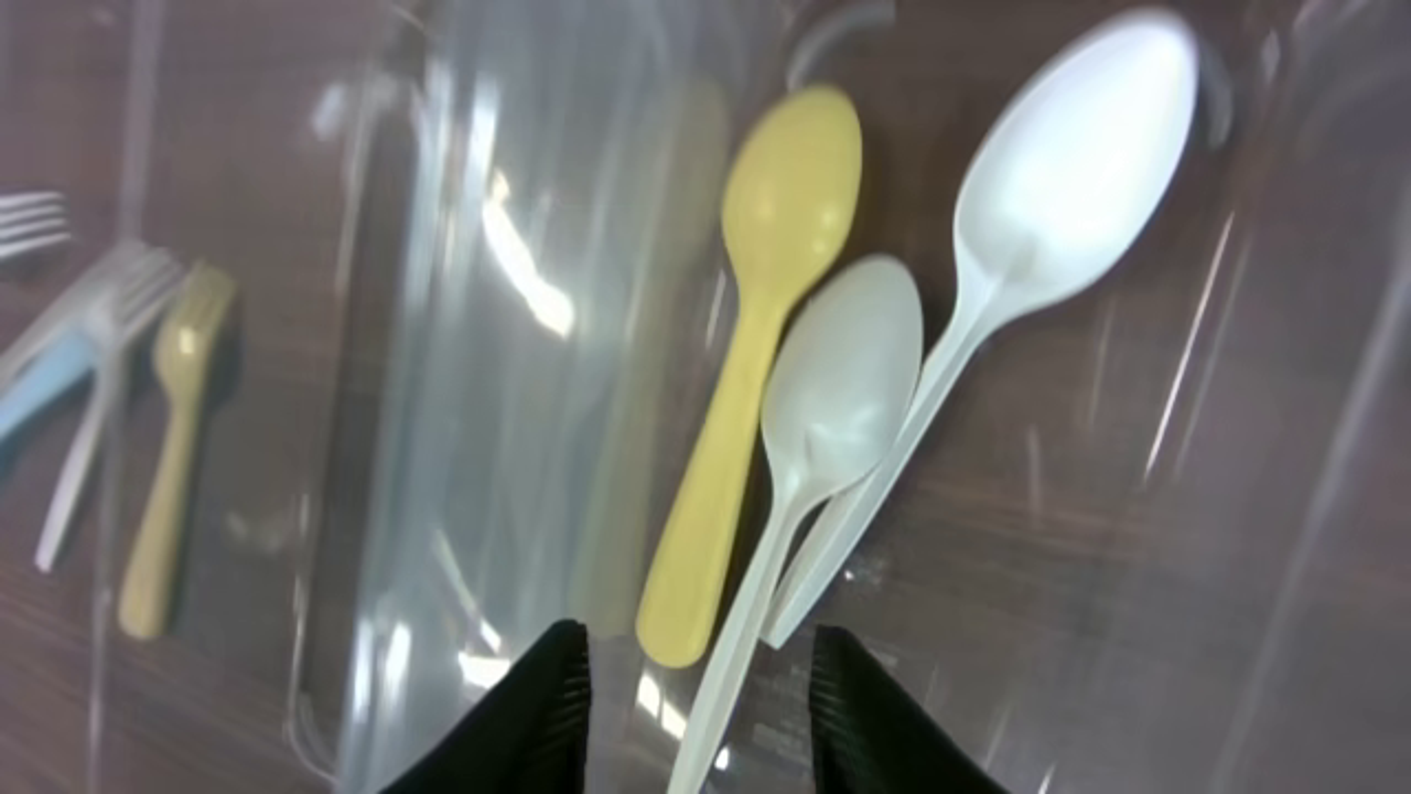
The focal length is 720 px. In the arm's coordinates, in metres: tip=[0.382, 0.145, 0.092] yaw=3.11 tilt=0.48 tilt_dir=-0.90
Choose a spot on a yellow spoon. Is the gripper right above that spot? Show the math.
Yellow spoon: at (790, 190)
Going straight down, the gripper lands at: (818, 507)
Gap right in the picture ≈ -0.009 m
Gap up in the picture ≈ 0.081 m
Picture right, in the arm's axes = (cos(yaw), sin(yaw)) = (cos(3.11), sin(3.11)) = (-1.000, 0.032)
Picture up, in the arm's axes = (-sin(yaw), cos(yaw)) = (-0.032, -1.000)
Move = gap right · picture right + gap up · picture up = -0.009 · (-1.000, 0.032) + 0.081 · (-0.032, -1.000) = (0.006, -0.081) m
Goal = tip + move = (0.382, 0.145) + (0.006, -0.081) = (0.388, 0.064) m
Distance to move = √(0.006² + (-0.081)²) = 0.081 m
Lined up (within 0.02 m)? 0.081 ≥ 0.02, so no
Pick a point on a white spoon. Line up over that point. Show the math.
White spoon: at (1081, 153)
Going straight down, the gripper lands at: (818, 507)
Gap right in the picture ≈ 0.056 m
Gap up in the picture ≈ 0.084 m
Picture right, in the arm's axes = (cos(yaw), sin(yaw)) = (cos(3.11), sin(3.11)) = (-1.000, 0.032)
Picture up, in the arm's axes = (-sin(yaw), cos(yaw)) = (-0.032, -1.000)
Move = gap right · picture right + gap up · picture up = 0.056 · (-1.000, 0.032) + 0.084 · (-0.032, -1.000) = (-0.059, -0.082) m
Goal = tip + move = (0.382, 0.145) + (-0.059, -0.082) = (0.323, 0.063) m
Distance to move = √((-0.059)² + (-0.082)²) = 0.101 m
Lined up before moving (within 0.02 m)? 0.101 ≥ 0.02, so no
